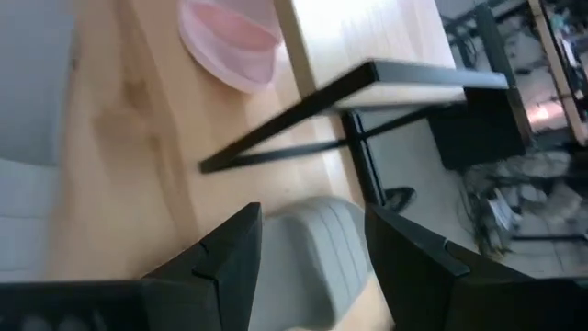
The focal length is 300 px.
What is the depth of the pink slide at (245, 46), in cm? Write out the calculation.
Real size ~ 8.5 cm
Endpoints: (186, 46), (277, 46)
Size in pixels = 277 - 186 = 91 px
Depth = focal length * real size / size in pixels = 300 * 8.5 / 91 = 28.0 cm
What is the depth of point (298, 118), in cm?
16.7
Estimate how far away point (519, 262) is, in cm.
270.4
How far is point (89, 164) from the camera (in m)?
0.202
